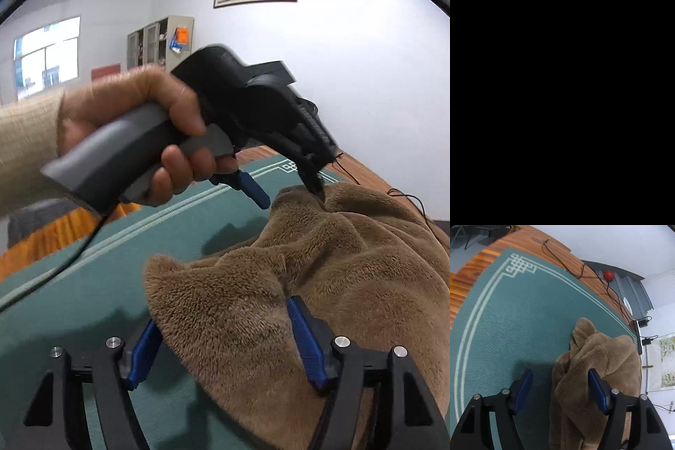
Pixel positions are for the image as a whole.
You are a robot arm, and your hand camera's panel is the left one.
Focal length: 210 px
1. How far is the mat seen at <51, 305> away from the point at <114, 106>? [centimeters] No need to be exact. Spell it out.
twenty-two centimetres
2. Does the point at <344, 121> appear closer to the camera than the mat seen at <51, 305> in this picture? Yes or no?
no
3. Does the gap between the lens and the point at <132, 108> exceed 20 centimetres? Yes or no?
no
4. Any idea how far the point at <344, 121> is from the point at <159, 108>? [centimeters] No need to be exact. Spell it out.
one hundred ninety-nine centimetres
5. Let me know the depth of the point at <159, 108>. [centimeters] No need to be exact. Spell it out.
eleven centimetres
6. Compare the depth of the point at <108, 245> and the point at <114, 331>; which is closer to the camera?
the point at <114, 331>
